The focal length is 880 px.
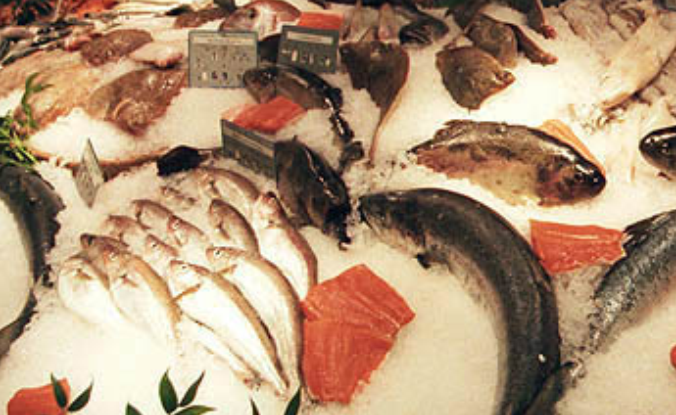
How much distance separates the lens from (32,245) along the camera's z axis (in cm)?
220

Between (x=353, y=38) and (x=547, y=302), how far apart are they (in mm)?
1420

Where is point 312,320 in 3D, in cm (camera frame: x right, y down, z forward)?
(-4, 22, 174)

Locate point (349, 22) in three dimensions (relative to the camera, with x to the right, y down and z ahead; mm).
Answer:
(45, -590, 2837)

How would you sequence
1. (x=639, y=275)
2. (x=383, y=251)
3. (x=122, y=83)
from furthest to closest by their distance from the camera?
(x=122, y=83), (x=383, y=251), (x=639, y=275)

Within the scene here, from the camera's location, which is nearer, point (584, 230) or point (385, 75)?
point (584, 230)

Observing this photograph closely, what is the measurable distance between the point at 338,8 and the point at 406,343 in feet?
5.52

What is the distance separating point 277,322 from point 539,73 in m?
1.08

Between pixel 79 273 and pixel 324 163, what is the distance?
0.57m

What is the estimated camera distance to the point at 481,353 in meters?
1.66

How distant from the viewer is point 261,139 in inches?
85.1

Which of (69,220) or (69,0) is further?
(69,0)

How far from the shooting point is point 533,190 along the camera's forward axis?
1.92m

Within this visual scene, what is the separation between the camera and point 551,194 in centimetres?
190

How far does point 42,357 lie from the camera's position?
189 cm

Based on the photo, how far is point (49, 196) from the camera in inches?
90.8

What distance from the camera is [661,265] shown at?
164cm

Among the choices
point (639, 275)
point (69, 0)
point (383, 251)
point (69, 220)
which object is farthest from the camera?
point (69, 0)

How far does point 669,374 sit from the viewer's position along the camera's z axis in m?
1.52

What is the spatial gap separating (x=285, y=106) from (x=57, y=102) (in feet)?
2.47

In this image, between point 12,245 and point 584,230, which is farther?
point 12,245

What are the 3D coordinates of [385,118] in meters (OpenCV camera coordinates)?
(0.12, -0.22, 2.21)

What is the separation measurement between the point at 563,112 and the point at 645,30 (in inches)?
14.9
